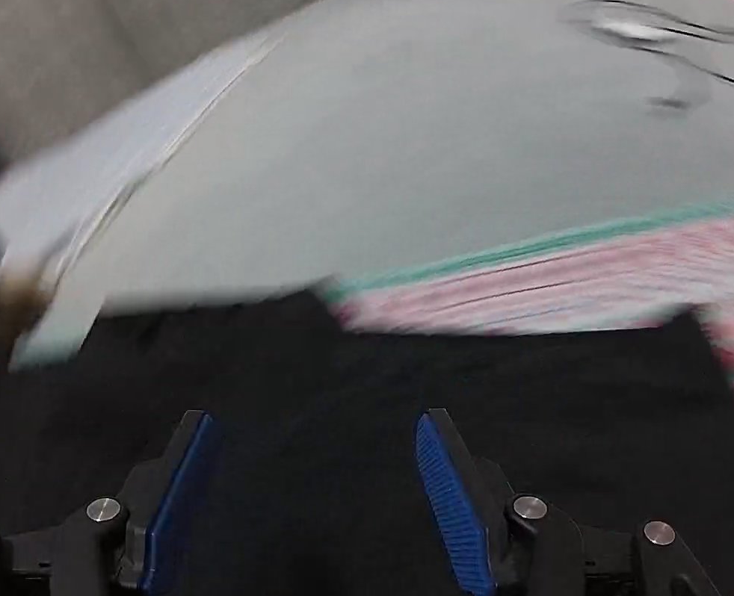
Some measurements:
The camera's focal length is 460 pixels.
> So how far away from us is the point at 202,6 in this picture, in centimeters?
Its depth is about 161.3 centimeters.
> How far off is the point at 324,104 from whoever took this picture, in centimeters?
That's 56.1 centimeters.
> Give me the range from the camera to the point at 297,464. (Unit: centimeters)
21.1 centimeters from the camera.
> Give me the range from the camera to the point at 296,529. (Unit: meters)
It's about 0.186 meters away.
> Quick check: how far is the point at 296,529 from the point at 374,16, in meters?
About 0.944 meters.
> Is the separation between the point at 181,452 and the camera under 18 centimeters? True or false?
True.
